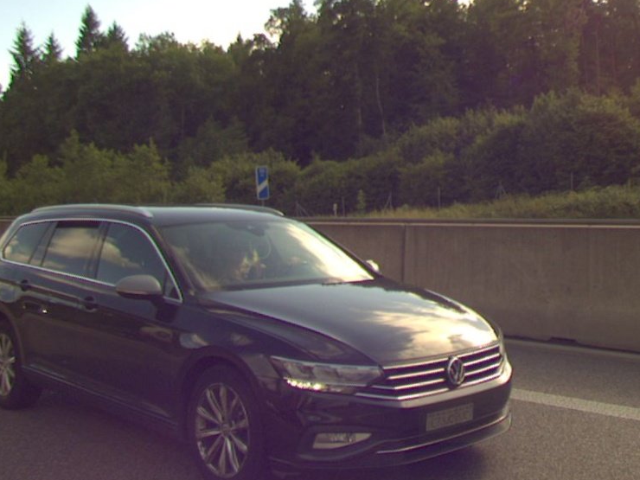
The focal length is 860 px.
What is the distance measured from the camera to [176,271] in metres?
5.12

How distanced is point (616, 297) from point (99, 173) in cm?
5611

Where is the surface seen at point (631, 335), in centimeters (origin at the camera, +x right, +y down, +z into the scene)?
(297, 88, 803)

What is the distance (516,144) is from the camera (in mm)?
44899

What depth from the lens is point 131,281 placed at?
4.96 metres

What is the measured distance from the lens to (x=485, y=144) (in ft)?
151

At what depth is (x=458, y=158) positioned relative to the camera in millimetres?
50106

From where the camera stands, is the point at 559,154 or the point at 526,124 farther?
the point at 526,124

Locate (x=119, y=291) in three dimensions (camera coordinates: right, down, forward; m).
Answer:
(-1.08, 0.26, 4.87)

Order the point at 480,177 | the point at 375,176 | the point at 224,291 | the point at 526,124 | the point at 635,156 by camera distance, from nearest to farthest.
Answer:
the point at 224,291, the point at 635,156, the point at 526,124, the point at 480,177, the point at 375,176

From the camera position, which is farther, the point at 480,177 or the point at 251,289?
the point at 480,177

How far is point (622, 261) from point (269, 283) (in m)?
3.88

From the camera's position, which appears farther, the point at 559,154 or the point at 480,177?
the point at 480,177

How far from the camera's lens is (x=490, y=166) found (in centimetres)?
4532

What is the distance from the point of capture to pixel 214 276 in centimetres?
621

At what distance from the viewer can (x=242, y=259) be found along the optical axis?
635cm

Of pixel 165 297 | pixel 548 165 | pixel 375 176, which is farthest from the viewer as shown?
pixel 375 176

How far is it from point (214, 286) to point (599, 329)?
410 centimetres

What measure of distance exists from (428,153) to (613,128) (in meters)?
15.2

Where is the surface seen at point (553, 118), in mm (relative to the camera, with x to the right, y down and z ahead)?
(11745, -5892, 42099)

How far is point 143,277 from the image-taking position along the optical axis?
5012 millimetres

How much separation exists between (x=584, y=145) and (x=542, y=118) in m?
4.02

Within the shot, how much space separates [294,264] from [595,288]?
3823mm
